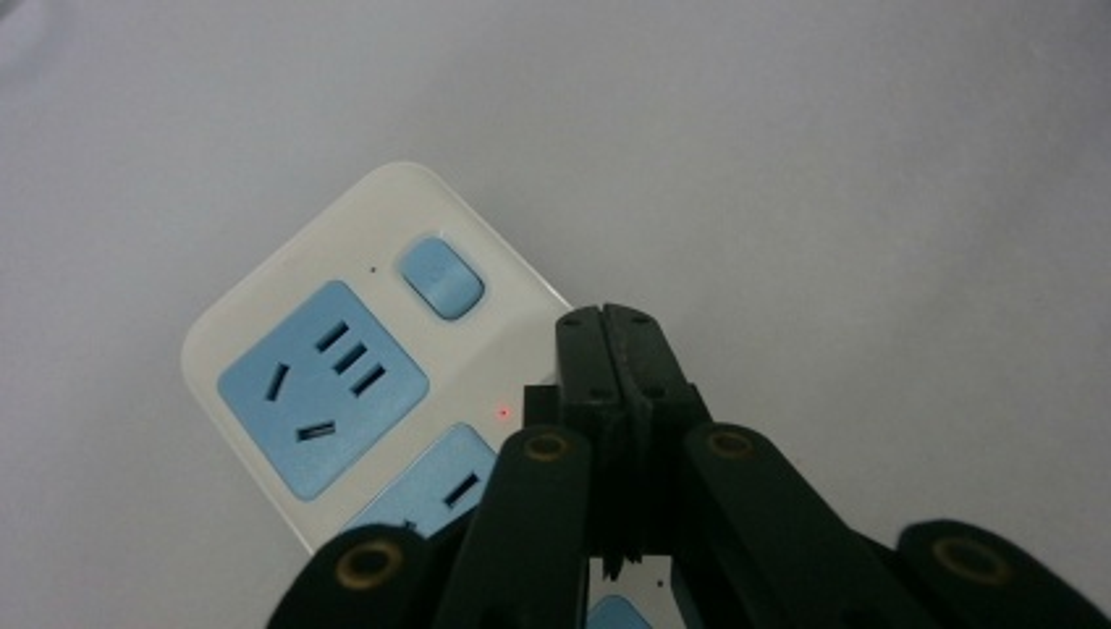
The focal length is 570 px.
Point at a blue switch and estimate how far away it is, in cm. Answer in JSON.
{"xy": [438, 273], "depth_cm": 12.1}
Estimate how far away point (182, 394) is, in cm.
15.0
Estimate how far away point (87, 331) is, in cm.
15.7
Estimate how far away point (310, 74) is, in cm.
17.6
